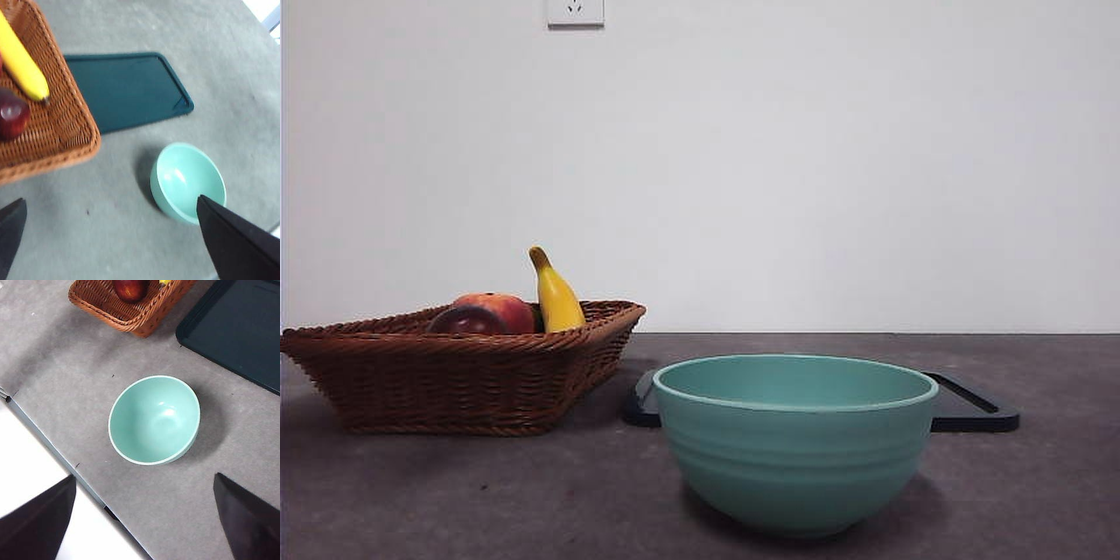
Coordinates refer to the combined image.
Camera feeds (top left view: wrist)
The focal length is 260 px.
Right now, the wicker basket near (67, 132) is 26 cm from the gripper tips.
Laterally, the dark maroon plum near (2, 113) lies away from the gripper tips by 13 cm left.
Straight-line range from the fingertips to the dark flat tray near (126, 90): 40 cm.
The axial distance from the jaws to the yellow banana near (9, 47) is 28 cm.
The planar move that aligns the end effector with the yellow banana near (9, 47) is 14 cm left and 6 cm up.
The remaining forward travel before the fingers are even with the dark maroon plum near (2, 113) is 19 cm.
